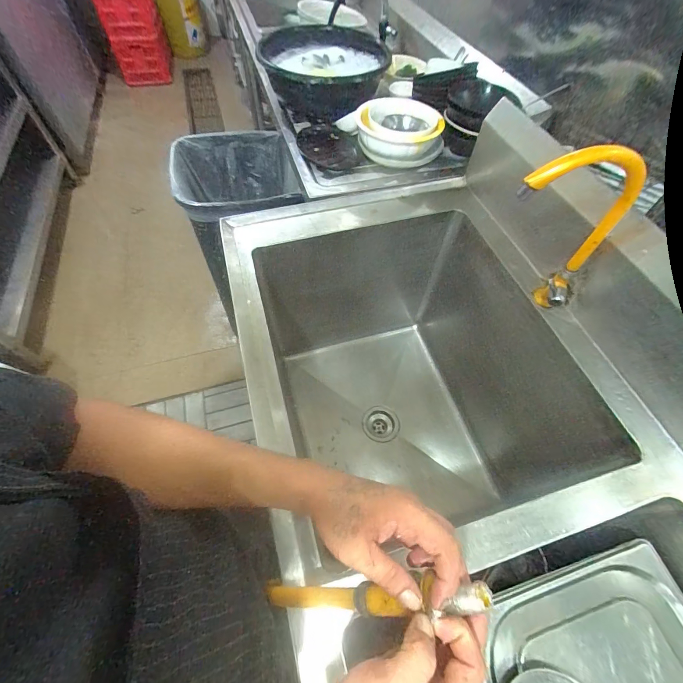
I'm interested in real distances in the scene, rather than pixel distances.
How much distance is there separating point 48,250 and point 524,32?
7.042 feet

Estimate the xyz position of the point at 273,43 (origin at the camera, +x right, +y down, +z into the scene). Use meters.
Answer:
(-0.242, -1.063, 1.203)

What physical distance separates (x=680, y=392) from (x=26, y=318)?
225.6 centimetres

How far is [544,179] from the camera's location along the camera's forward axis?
43.4cm

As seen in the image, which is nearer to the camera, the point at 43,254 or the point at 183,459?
the point at 183,459

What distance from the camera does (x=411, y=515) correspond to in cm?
28.7

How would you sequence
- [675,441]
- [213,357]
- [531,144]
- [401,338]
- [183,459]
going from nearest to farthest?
[183,459]
[675,441]
[531,144]
[401,338]
[213,357]

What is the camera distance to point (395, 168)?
92.8 centimetres

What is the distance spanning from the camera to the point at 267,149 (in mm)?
1328

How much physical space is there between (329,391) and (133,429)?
92.5 centimetres

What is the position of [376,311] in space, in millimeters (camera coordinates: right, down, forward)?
(124, -105, 1182)

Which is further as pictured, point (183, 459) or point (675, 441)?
point (675, 441)

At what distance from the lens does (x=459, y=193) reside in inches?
34.74

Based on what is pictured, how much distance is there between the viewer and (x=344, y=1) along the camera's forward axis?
1.41m

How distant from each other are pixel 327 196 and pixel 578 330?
2.080ft

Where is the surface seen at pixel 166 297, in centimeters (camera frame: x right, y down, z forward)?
(-94.7, -23.6, 182.3)

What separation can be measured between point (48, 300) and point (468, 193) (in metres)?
1.90

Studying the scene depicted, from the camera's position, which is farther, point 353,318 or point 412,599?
point 353,318

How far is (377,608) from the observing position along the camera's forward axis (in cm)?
31.4

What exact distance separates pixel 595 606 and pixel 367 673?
48.4cm

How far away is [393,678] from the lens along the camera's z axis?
0.23 m

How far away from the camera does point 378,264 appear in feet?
3.17

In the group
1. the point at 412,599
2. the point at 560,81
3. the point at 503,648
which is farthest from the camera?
the point at 560,81
